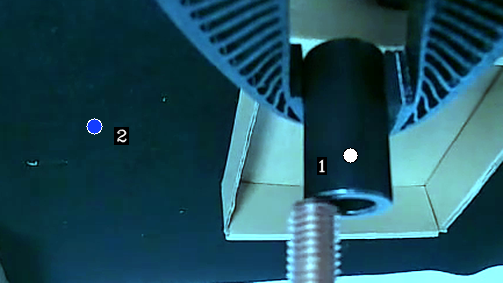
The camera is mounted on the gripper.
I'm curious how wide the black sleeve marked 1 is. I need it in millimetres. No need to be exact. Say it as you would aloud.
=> Nineteen millimetres.
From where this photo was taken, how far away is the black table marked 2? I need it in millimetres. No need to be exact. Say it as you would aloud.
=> Two hundred ninety-two millimetres.
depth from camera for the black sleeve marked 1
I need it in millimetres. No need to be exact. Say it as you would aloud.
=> One hundred eleven millimetres.
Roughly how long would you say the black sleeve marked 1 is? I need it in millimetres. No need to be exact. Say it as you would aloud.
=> Forty millimetres.
